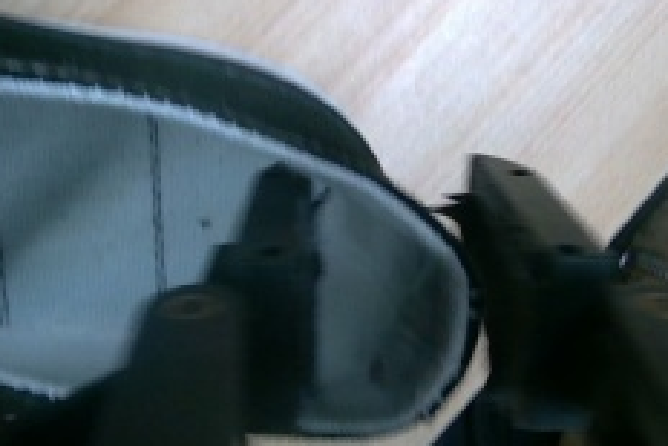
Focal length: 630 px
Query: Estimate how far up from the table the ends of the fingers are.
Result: Approx. 41 mm.
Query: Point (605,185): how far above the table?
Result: Approx. 0 mm.
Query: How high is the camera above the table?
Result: Approx. 141 mm.
